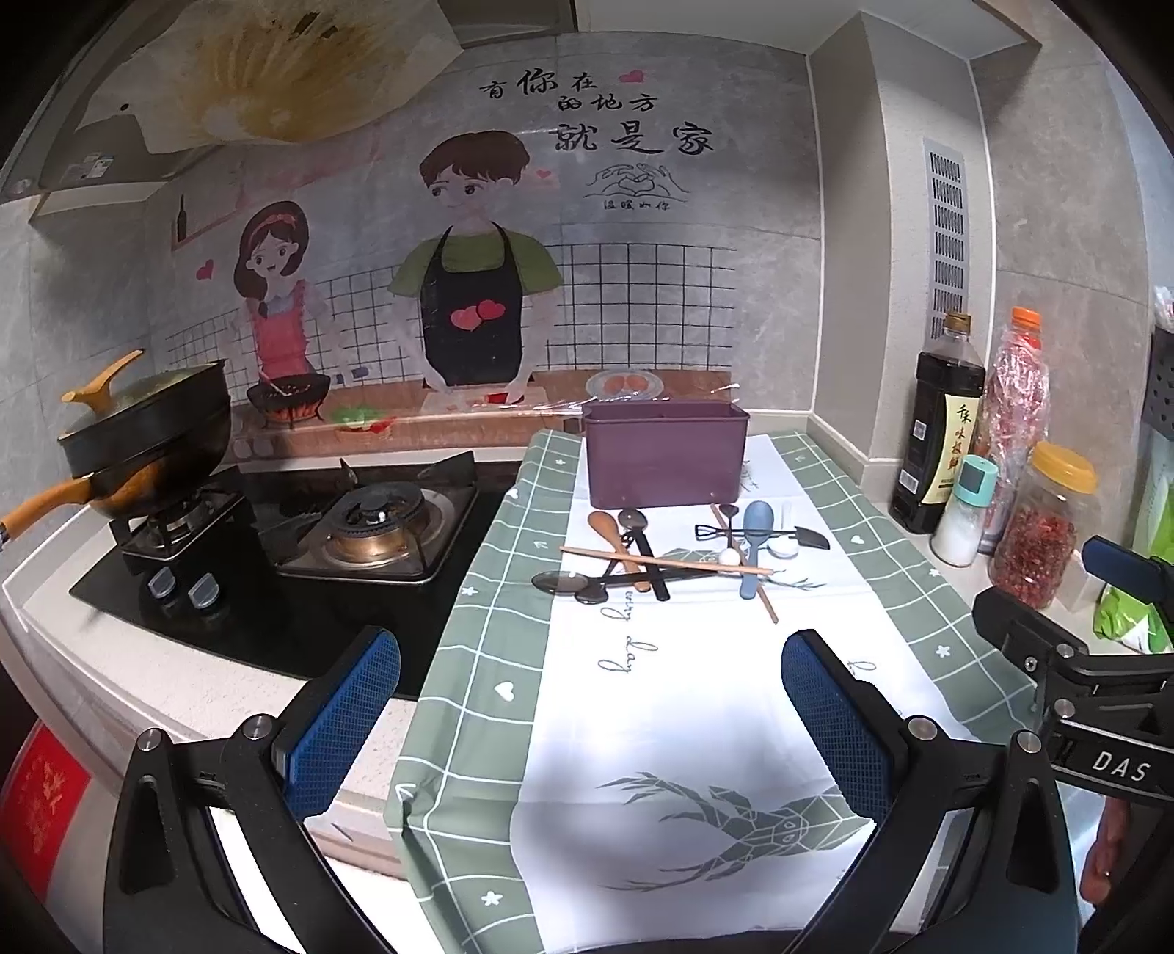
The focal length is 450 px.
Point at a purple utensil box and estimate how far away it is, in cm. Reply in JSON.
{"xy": [674, 452], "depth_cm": 49.1}
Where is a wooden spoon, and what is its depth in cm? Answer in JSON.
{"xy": [601, 521], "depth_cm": 49.4}
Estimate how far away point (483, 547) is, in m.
0.43
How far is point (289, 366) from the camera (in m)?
0.66
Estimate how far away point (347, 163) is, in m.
0.50
